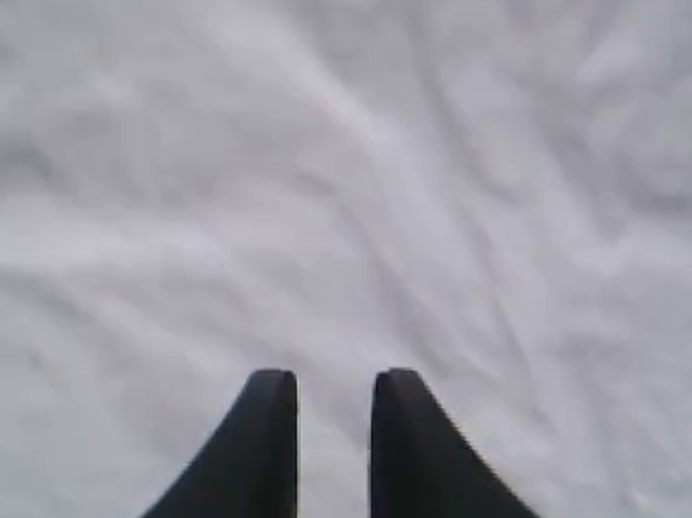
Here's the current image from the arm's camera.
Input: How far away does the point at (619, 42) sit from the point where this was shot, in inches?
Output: 11.0in or so.
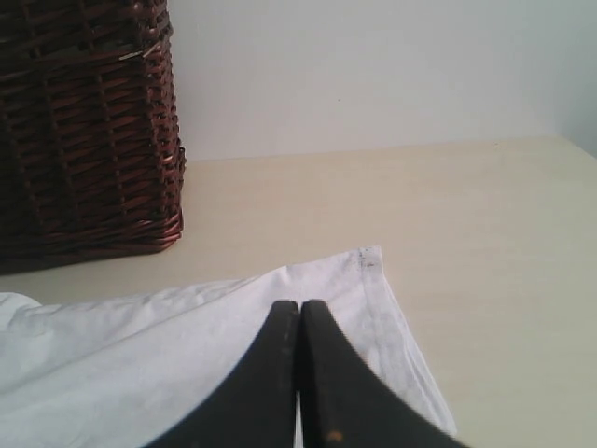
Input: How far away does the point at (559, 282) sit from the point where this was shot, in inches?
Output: 16.4in or so.
